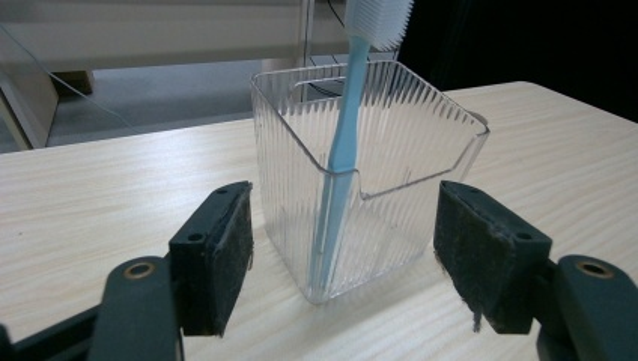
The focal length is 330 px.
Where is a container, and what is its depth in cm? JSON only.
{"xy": [422, 136], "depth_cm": 21.9}
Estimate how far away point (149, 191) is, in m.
0.274
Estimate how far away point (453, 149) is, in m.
0.201
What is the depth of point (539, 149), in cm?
39.3
